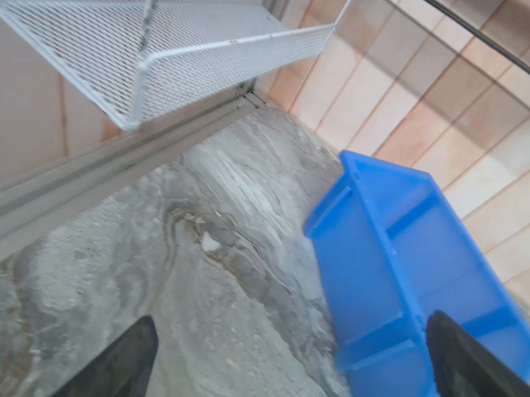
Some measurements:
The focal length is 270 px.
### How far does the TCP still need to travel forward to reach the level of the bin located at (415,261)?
211 mm.

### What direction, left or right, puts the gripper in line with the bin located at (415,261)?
From what I can see, right.

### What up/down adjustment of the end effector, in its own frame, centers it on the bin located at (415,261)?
Go 170 mm down.

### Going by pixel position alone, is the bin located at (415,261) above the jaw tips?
Yes.

